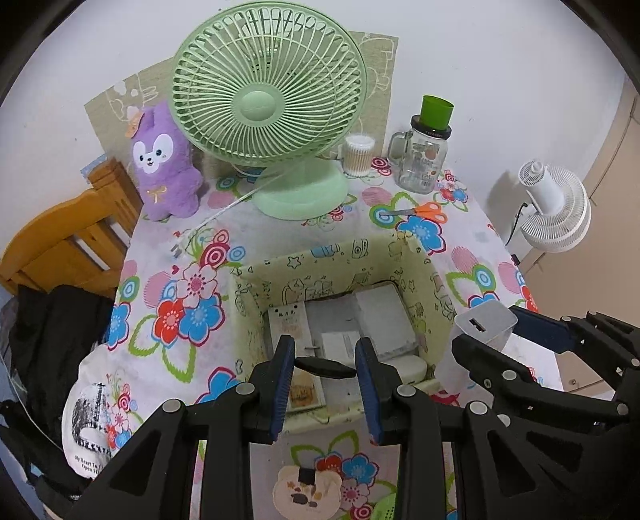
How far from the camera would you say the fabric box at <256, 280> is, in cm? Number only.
23.7
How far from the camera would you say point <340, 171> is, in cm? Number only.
43.4
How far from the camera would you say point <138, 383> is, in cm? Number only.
24.7
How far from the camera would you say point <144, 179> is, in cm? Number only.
31.9
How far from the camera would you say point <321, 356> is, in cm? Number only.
24.6
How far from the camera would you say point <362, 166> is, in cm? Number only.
43.1
